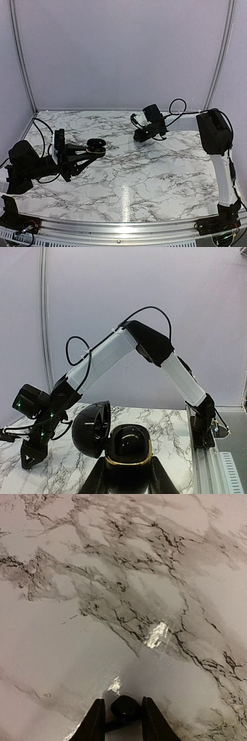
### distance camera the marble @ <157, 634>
0.11 metres

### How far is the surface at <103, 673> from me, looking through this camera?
0.10 metres

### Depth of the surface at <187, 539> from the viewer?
0.12 metres

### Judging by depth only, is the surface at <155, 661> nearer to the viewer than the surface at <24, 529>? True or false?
true

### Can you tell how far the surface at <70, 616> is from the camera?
0.11 metres

